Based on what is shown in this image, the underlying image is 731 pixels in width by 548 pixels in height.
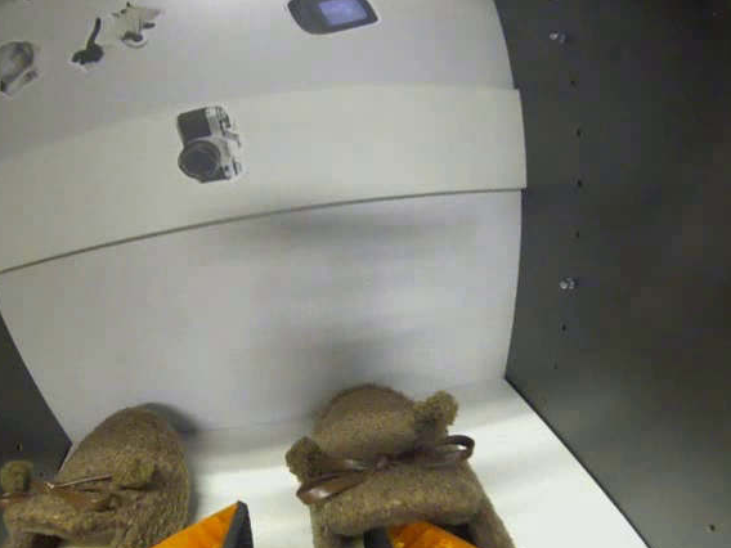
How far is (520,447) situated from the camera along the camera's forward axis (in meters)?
0.224

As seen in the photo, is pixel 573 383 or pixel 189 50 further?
pixel 573 383

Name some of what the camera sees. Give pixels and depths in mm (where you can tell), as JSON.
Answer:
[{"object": "ribbon bow", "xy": [326, 488]}, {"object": "dark-walled shoe cabinet", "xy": [703, 279]}, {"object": "white back panel", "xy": [252, 305], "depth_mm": 227}]

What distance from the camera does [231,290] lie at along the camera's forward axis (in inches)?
8.69

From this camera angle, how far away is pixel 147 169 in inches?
7.41

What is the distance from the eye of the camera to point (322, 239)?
0.732 feet

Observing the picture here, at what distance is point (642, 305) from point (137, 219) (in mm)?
250

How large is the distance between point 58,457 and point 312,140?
0.940 ft

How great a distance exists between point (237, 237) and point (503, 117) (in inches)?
6.70

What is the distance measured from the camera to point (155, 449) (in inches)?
6.98

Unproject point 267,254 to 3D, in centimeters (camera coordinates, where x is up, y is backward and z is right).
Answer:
(1.3, -21.9, -5.1)

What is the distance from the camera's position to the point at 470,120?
0.719 ft

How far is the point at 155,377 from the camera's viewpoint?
22.9cm

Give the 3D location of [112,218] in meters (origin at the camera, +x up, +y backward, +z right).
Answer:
(0.038, -0.191, -0.129)

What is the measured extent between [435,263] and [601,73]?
0.512 feet

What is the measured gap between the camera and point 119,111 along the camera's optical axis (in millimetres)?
175

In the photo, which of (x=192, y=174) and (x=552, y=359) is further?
(x=552, y=359)

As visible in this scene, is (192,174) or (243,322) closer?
(192,174)
